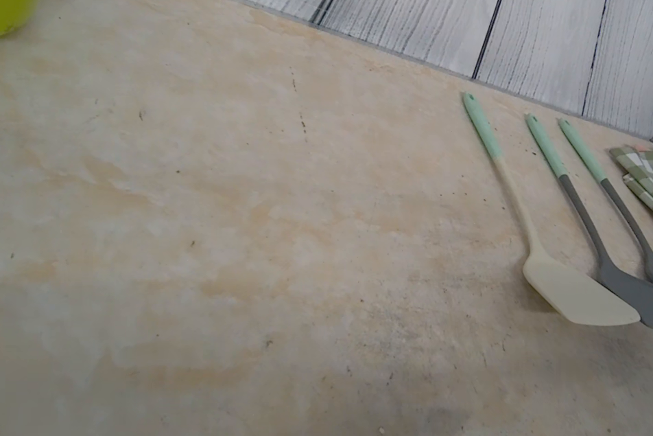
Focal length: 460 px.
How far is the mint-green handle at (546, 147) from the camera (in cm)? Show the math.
True span ≈ 9.1 cm
Edges: (528, 114), (562, 175)
Span in pixels = √((562 - 528)² + (175 - 114)²) = 70 px
Distance = focal length × true span / span in pixels = 460 × 9.1 / 70 = 59.8 cm
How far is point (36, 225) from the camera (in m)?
0.25
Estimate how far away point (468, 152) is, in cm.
49.9
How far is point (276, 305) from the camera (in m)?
0.29
